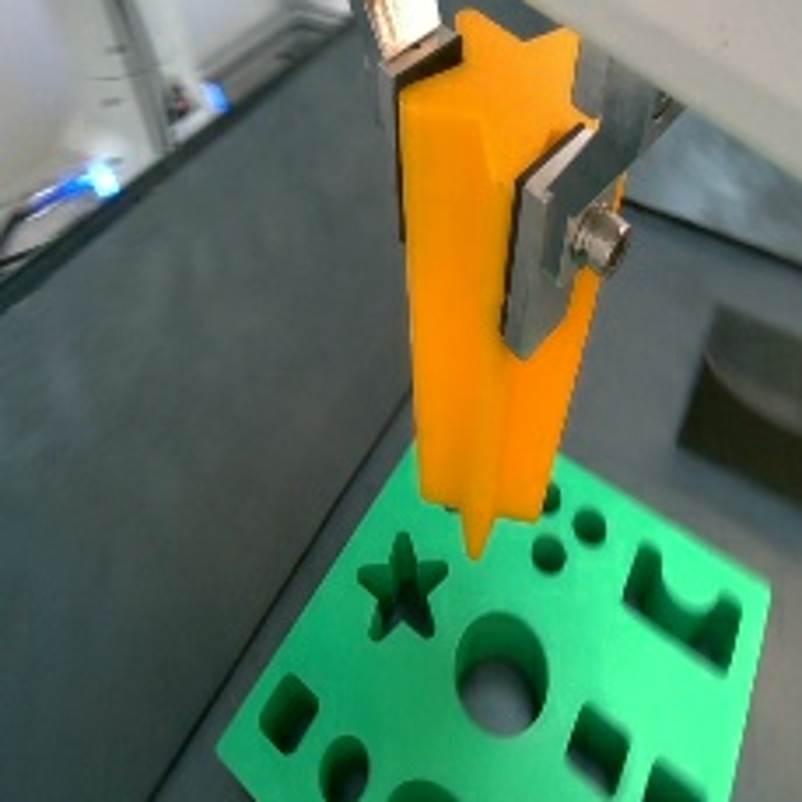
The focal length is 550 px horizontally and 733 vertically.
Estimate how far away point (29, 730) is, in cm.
28.6
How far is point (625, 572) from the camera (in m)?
0.33
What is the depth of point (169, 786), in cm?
32.3
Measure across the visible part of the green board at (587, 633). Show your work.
True size: about 27.1 cm
Opposite edges: (288, 633), (761, 633)
Size in pixels = 761 - 288 = 473 px
